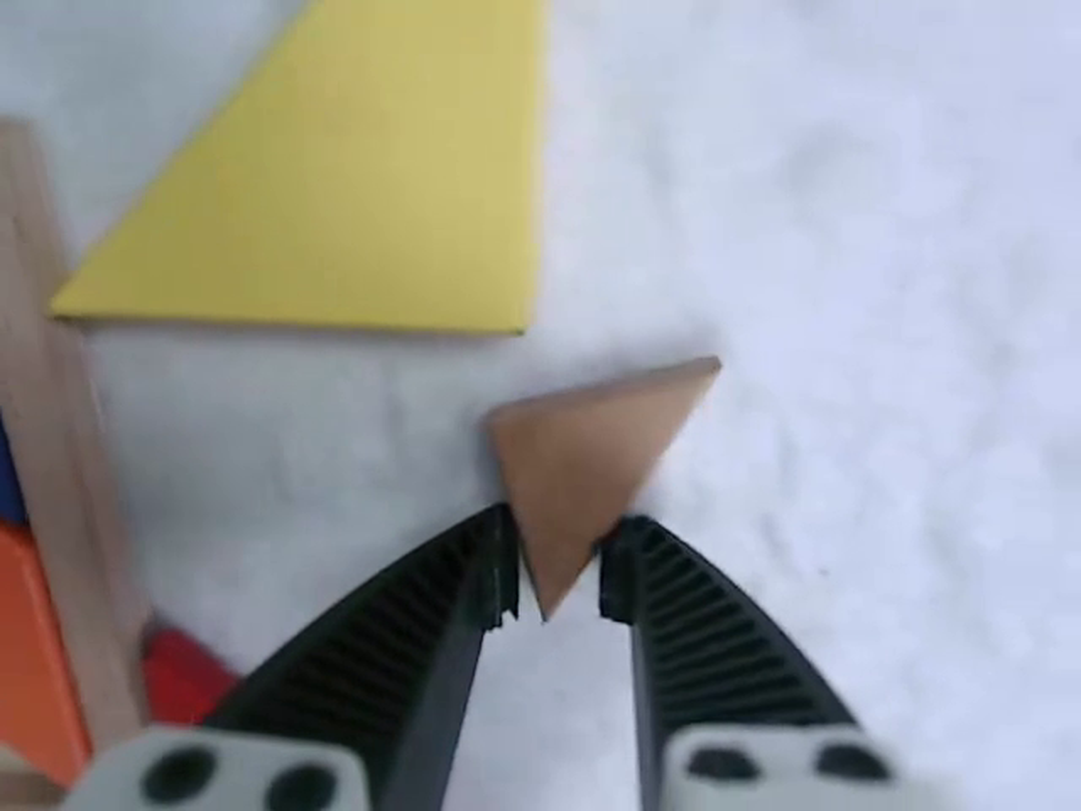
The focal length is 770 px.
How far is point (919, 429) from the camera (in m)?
0.109
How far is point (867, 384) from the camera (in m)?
0.108
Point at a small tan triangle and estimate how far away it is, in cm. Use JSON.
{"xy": [595, 443], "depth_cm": 10.5}
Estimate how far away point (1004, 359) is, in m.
0.105
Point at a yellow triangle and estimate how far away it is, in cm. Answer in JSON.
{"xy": [363, 179], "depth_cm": 9.9}
